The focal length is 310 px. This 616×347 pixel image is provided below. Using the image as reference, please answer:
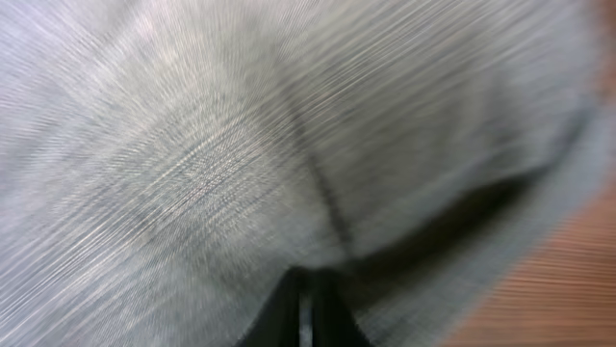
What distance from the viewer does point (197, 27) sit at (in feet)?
0.294

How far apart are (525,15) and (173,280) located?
6.21 inches

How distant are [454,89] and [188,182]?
0.099 m

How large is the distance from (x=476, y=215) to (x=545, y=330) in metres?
0.096

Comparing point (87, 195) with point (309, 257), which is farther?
point (309, 257)

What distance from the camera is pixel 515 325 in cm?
16.0

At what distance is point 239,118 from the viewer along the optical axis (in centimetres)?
9.9

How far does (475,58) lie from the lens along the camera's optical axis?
0.113 meters

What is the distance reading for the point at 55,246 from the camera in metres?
0.095

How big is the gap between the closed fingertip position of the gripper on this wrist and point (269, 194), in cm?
3.2

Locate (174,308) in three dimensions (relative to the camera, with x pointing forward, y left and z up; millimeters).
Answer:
(109, 47, -47)

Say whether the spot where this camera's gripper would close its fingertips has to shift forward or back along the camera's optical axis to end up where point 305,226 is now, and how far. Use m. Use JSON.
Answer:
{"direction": "forward", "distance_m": 0.018}

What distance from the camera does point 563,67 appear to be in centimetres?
12.3

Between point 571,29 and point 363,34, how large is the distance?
8.7 cm

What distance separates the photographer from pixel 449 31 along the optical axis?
4.26 inches

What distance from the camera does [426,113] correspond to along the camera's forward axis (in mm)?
114

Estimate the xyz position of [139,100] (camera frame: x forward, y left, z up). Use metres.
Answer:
(0.091, 0.050, 0.022)

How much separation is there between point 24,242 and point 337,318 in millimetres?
96

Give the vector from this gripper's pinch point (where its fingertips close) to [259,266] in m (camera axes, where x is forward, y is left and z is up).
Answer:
(0.017, 0.017, 0.001)

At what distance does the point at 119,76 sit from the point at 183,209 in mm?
43

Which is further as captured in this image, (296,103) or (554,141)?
(554,141)

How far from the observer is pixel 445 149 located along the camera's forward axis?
0.392ft

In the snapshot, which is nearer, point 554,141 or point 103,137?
point 103,137

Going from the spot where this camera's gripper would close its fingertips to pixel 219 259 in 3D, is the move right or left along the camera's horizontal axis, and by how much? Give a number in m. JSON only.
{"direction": "left", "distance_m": 0.030}

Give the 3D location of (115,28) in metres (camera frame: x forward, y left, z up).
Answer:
(0.085, 0.053, 0.040)
